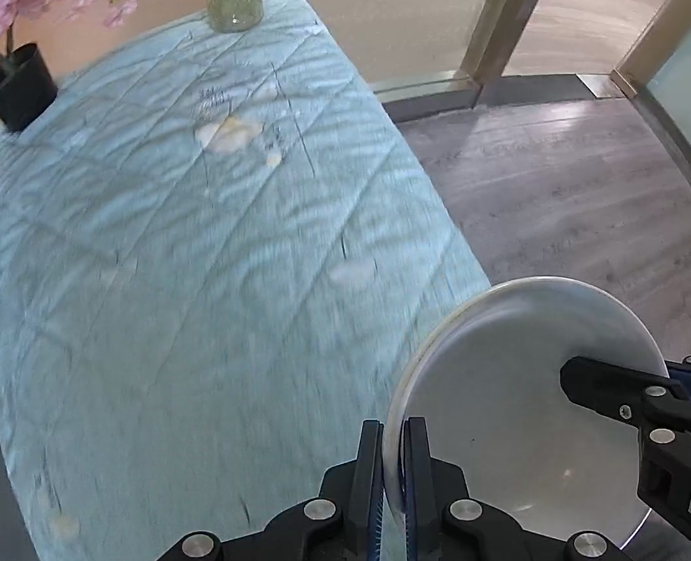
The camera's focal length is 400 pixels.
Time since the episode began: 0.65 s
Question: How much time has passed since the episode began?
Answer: 0.65 s

Question: Given 70cm, is the blue quilted table cover located at 189,278 nearer the camera than that? Return a boolean.
Answer: true

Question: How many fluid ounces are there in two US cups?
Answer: Two US cups hold 16 US fluid ounces.

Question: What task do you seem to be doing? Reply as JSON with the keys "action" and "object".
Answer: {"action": "gripping or holding by the rim", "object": "white bowl"}

Question: From this vantage point, how far off is the spot at 270,18 (centimeters)? Just the number.
Answer: 57.2

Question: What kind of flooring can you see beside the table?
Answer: The floor looks like grey wood planks.

Question: Say whether the spot at 109,528 is located less than 20cm from the camera that shot this. Return a boolean.
Answer: false

Question: Estimate depth: the spot at 496,329. Use centimeters. Just the number.
Answer: 13.2

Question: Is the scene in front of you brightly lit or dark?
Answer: It is brightly lit, with light reflecting off the floor.

